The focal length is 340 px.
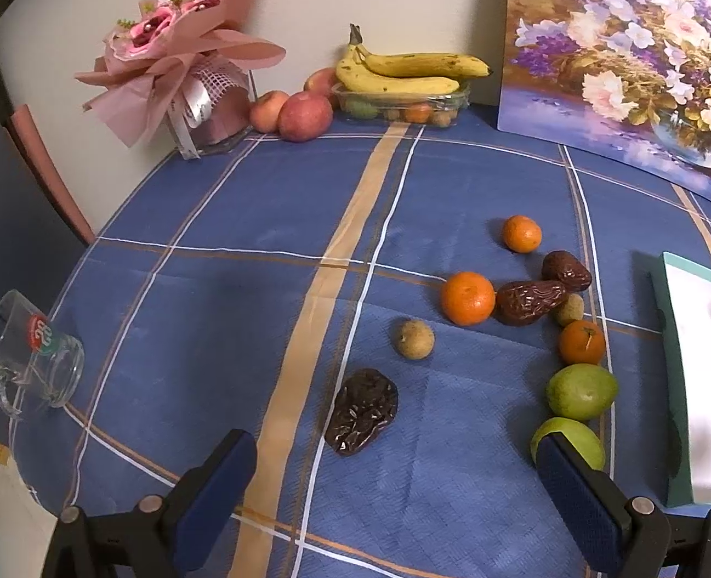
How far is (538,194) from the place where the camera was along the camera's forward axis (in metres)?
0.314

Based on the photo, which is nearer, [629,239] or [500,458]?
[500,458]

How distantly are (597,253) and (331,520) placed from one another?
31.8 cm

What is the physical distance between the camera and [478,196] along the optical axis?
1.052ft

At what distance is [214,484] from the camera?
0.238ft

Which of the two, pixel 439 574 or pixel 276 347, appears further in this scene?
pixel 276 347

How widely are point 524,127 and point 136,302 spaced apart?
0.530 metres

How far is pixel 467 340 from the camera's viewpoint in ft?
0.753

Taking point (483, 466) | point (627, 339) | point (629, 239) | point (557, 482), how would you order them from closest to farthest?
point (557, 482) < point (483, 466) < point (627, 339) < point (629, 239)

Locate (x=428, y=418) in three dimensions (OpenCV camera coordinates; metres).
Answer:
(0.046, 0.083, 0.201)

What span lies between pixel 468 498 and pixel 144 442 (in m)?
0.249

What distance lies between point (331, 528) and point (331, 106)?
0.510 meters

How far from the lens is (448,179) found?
342mm

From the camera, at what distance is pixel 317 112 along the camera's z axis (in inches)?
16.09

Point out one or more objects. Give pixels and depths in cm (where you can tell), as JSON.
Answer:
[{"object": "pink bouquet", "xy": [185, 73]}, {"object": "small tan longan", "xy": [414, 339], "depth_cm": 21.6}, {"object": "glass mug", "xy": [32, 353]}, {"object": "dark wrinkled date", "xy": [360, 411], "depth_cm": 18.7}]

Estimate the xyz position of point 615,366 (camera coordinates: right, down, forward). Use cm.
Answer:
(19.8, 5.4, 19.6)

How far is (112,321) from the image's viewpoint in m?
0.300

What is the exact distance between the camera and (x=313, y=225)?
1.066ft
